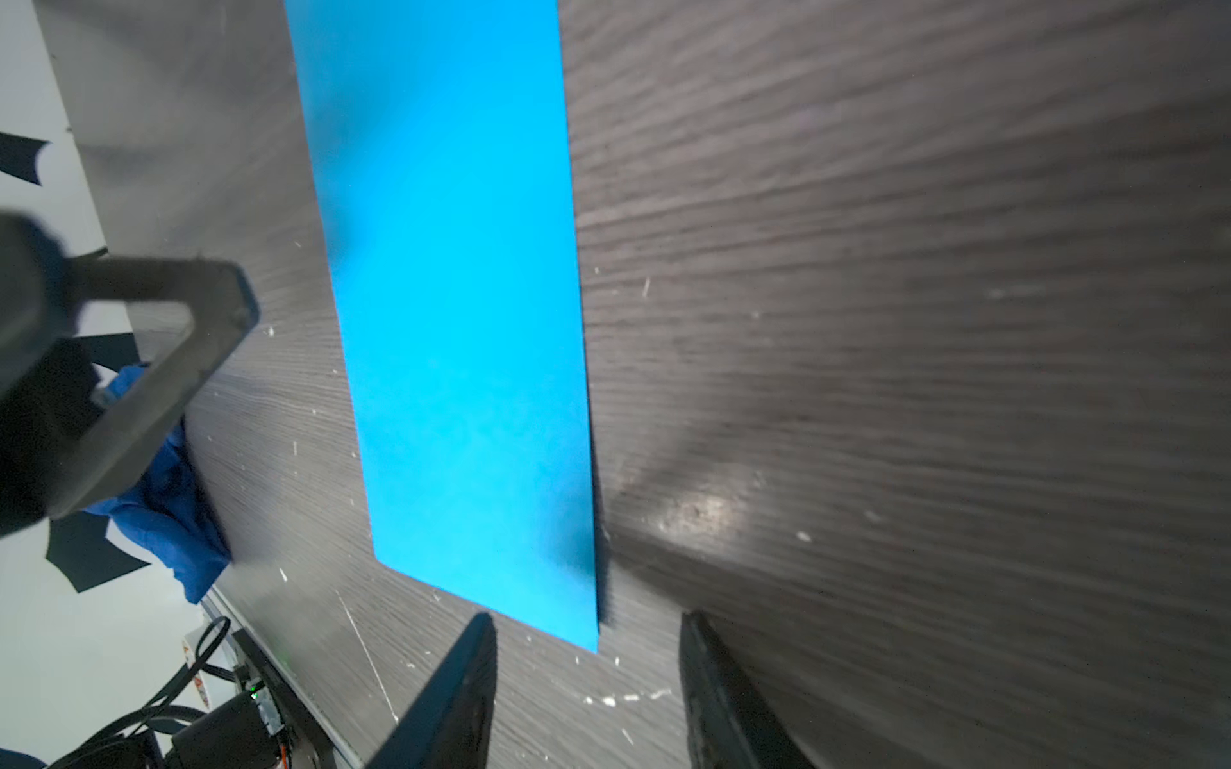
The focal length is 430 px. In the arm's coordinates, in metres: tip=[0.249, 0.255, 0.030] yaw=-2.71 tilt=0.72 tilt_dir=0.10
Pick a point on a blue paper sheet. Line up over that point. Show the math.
Blue paper sheet: pixel (429, 84)
Going straight down, the gripper lands at: (624, 595)
Offset right in the image ≈ -0.056 m
Offset up in the image ≈ 0.114 m
Image right, in the arm's axes = (cos(yaw), sin(yaw)) = (cos(-2.71), sin(-2.71)) = (-0.908, -0.418)
Image up, in the arm's axes = (-sin(yaw), cos(yaw)) = (0.418, -0.908)
Move = offset right * image right + offset up * image up = -0.056 * (-0.908, -0.418) + 0.114 * (0.418, -0.908) = (0.099, -0.080) m
Target = tip + move = (0.249, 0.255) + (0.099, -0.080) = (0.348, 0.175) m
Distance to move = sqrt(0.099^2 + (-0.080)^2) = 0.127 m
Lined up before moving (within 0.02 m)? 0.127 >= 0.02, so no
